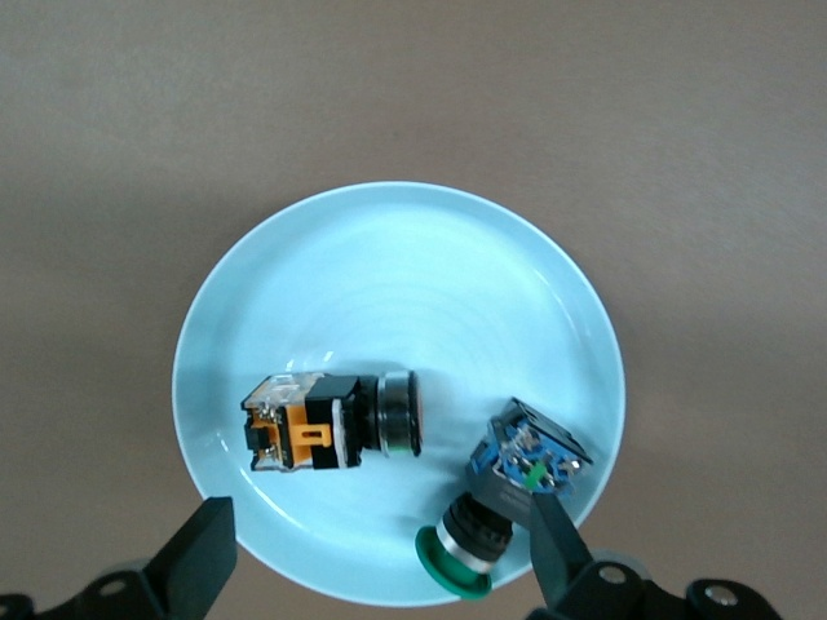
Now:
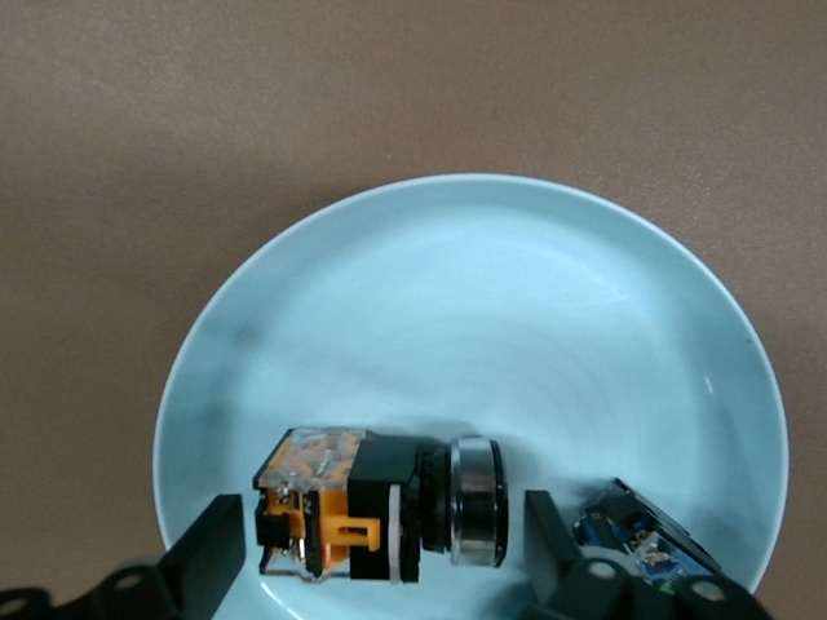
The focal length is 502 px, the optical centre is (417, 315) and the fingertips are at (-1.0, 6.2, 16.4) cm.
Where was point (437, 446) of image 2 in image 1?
[372, 378]
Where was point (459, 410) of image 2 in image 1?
[391, 353]
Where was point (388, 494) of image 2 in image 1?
[331, 405]
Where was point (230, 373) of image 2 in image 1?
[222, 339]
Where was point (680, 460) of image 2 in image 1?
[557, 379]
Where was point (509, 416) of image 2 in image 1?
[429, 356]
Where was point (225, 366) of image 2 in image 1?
[218, 333]
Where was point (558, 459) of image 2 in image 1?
[468, 385]
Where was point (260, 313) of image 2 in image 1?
[240, 292]
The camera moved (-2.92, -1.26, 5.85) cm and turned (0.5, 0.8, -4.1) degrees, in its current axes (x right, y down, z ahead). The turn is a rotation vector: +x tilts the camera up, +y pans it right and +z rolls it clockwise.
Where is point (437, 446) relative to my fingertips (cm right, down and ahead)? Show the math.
Match in image 1: (372, 378)
Lens distortion: small
With the camera's turn undone = (372, 378) rotated by (-0.5, -0.8, 4.1) degrees = (360, 379)
Disparity in x = 360 - 437 = -77 px
Pixels from centre = 360 - 417 = -57 px
Depth = (focal length * move right - pixels from centre * move ahead) / disparity = (502 * (-2.92) - (-57) * 5.85) / (-77) = (-1465.84 - (-333.45)) / (-77) = -1132.39 / (-77) = 14.7 cm
Right of the camera = (x - centre x) * depth / focal length = (437 - 417) * 14.7 / 502 = 0.6 cm
Down from the camera = (y - centre y) * depth / focal length = (446 - 315) * 14.7 / 502 = 3.8 cm
From the fingertips = (right, down, depth) - fingertips = (0.6, 3.8, 14.7) - (-1.0, 6.2, 16.4) = (1.6, -2.4, -1.7) cm
Would the fingertips close on that exact spot? no
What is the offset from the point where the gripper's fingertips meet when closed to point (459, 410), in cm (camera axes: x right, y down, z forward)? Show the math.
Match in image 1: (391, 353)
Lens distortion: small
With the camera's turn undone = (391, 353) rotated by (-0.5, -0.8, 4.1) degrees = (381, 355)
Disparity in x = 381 - 459 = -78 px
Pixels from centre = 381 - 417 = -36 px
Depth = (focal length * move right - pixels from centre * move ahead) / disparity = (502 * (-2.92) - (-36) * 5.85) / (-78) = (-1465.84 - (-210.6)) / (-78) = -1255.24 / (-78) = 16.1 cm
Right of the camera = (x - centre x) * depth / focal length = (459 - 417) * 16.1 / 502 = 1.3 cm
Down from the camera = (y - centre y) * depth / focal length = (410 - 315) * 16.1 / 502 = 3.0 cm
From the fingertips = (right, down, depth) - fingertips = (1.3, 3.0, 16.1) - (-1.0, 6.2, 16.4) = (2.3, -3.2, -0.3) cm
Would the fingertips close on that exact spot? no
